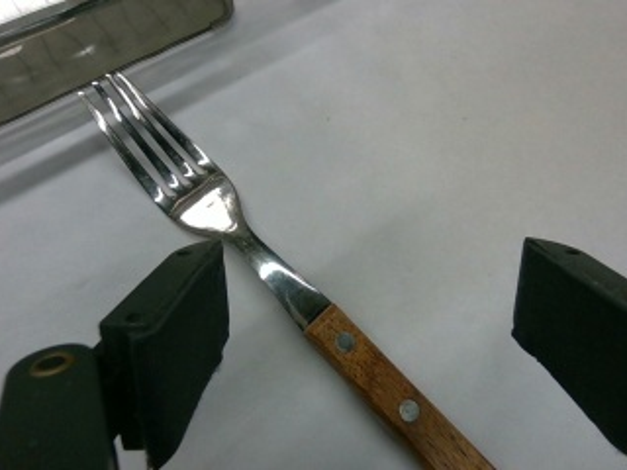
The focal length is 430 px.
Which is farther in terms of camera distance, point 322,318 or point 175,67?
point 175,67

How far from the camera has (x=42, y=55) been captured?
0.134m

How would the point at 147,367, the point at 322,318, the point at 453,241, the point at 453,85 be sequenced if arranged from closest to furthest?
the point at 147,367 → the point at 322,318 → the point at 453,241 → the point at 453,85

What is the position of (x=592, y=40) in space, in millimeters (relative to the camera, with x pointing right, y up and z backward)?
(132, 93, -192)

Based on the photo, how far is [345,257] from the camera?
0.145 metres

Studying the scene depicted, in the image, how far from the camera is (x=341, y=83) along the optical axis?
0.169 meters

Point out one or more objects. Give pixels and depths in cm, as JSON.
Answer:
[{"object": "fork", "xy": [218, 210], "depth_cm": 14.5}]

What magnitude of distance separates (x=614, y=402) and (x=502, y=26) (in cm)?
17.6

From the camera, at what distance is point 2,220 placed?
0.140m

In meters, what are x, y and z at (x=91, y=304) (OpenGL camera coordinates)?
(-0.068, -0.021, -0.134)

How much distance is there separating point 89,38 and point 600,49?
0.703ft

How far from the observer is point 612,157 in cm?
17.0

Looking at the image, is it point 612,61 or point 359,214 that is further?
point 612,61

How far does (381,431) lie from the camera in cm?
12.8

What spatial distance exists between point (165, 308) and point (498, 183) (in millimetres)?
136

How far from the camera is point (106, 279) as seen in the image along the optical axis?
0.137 meters

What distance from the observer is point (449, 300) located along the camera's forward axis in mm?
143

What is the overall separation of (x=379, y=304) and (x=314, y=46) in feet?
0.356
